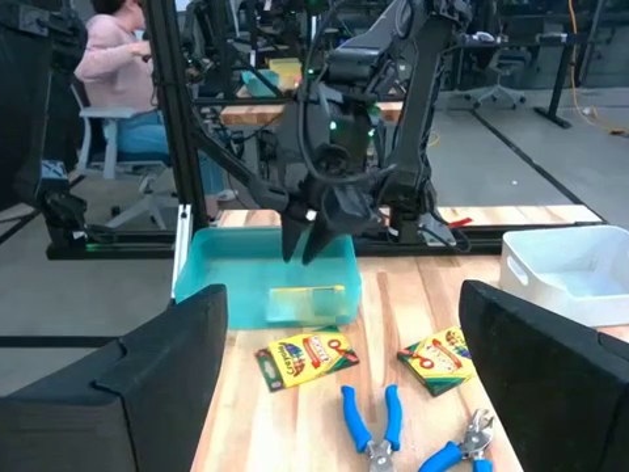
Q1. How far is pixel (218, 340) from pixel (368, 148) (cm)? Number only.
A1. 42.7

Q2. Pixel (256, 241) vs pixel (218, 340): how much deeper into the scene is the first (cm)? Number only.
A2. 63.0

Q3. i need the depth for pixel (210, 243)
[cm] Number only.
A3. 72.1

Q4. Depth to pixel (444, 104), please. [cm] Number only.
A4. 475.8

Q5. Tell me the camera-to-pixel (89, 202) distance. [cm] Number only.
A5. 288.3

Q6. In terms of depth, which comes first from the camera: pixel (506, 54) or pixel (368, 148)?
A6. pixel (368, 148)

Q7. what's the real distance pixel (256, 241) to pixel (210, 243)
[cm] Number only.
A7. 7.7

